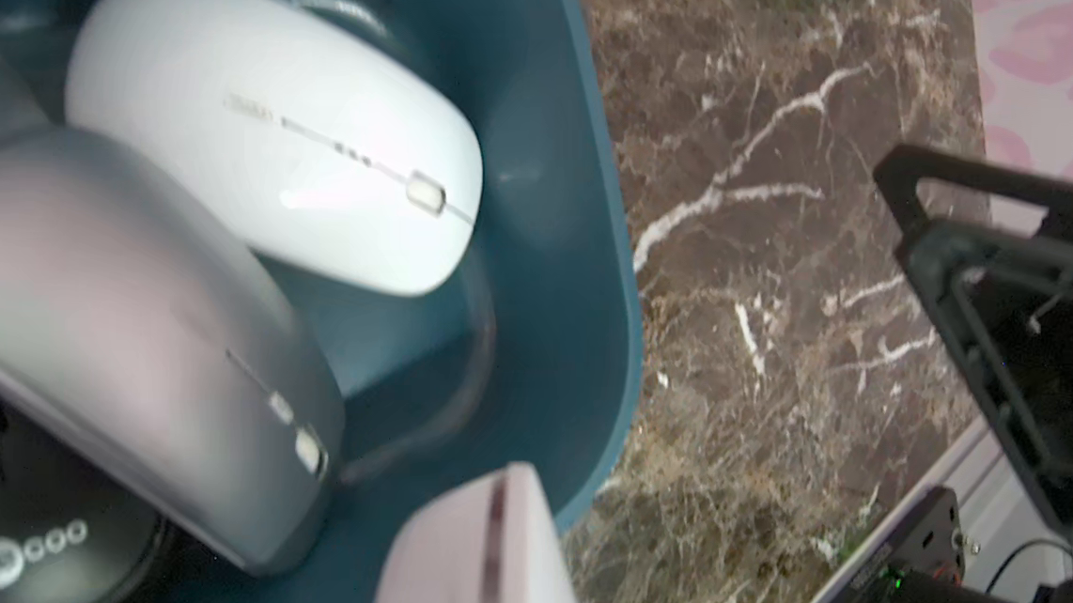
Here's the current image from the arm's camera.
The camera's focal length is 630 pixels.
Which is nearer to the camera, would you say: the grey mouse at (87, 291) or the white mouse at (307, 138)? grey mouse
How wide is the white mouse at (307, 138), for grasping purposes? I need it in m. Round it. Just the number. 0.05
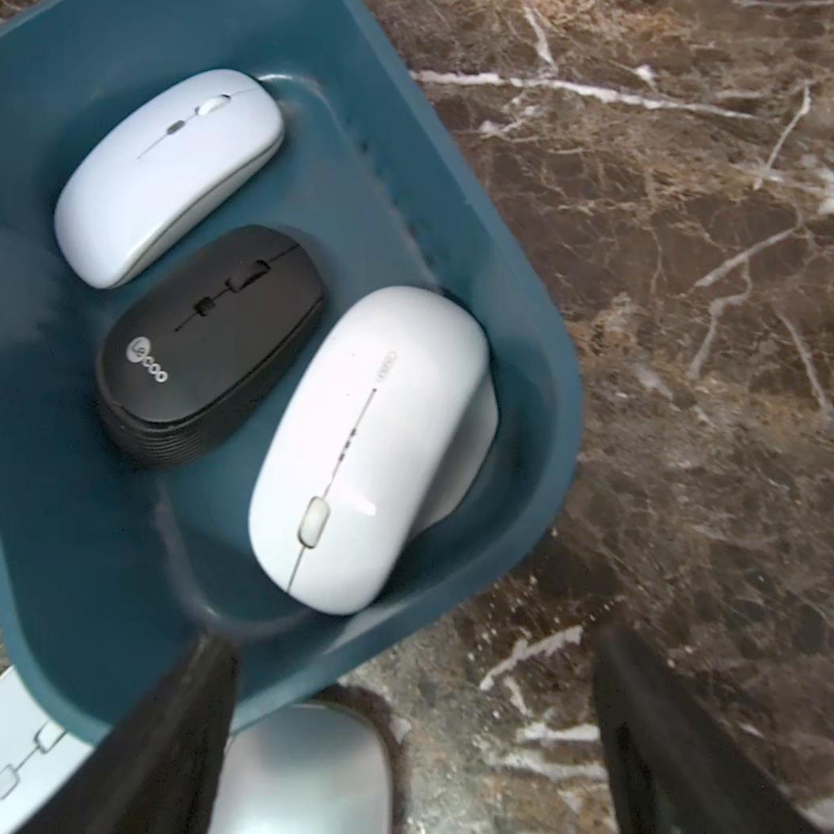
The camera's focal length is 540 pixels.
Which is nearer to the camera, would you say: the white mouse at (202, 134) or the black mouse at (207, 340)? black mouse
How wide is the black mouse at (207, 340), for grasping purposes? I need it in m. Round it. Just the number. 0.06
